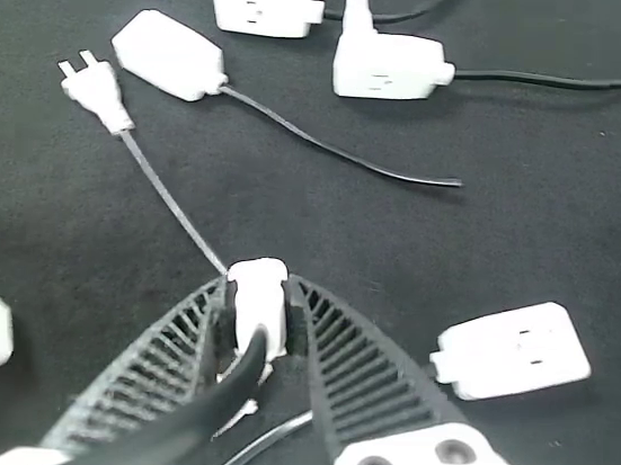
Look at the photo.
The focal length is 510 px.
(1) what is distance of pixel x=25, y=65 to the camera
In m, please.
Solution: 0.285 meters from the camera.
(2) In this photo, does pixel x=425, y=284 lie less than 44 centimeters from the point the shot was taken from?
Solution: yep
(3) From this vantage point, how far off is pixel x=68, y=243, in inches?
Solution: 9.4 inches from the camera.
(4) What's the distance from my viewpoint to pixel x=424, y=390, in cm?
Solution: It's 9.1 centimeters away.
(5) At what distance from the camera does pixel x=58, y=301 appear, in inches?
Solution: It's roughly 9.0 inches from the lens.
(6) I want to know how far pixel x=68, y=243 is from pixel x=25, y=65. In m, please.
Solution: Around 0.118 meters, point to point.
